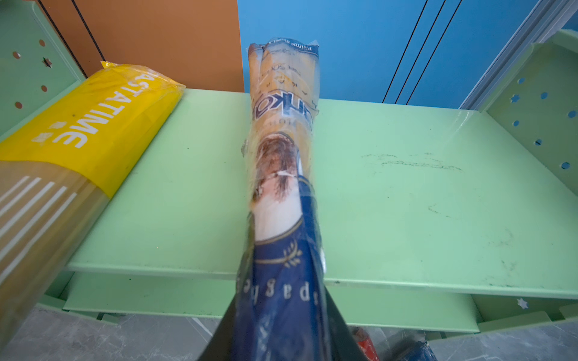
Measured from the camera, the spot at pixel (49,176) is 11.4 centimetres away.
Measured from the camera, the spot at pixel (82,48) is 28.8 centimetres away.
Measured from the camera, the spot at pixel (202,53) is 32.3 centimetres away.
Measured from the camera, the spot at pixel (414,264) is 12.8 centimetres away.
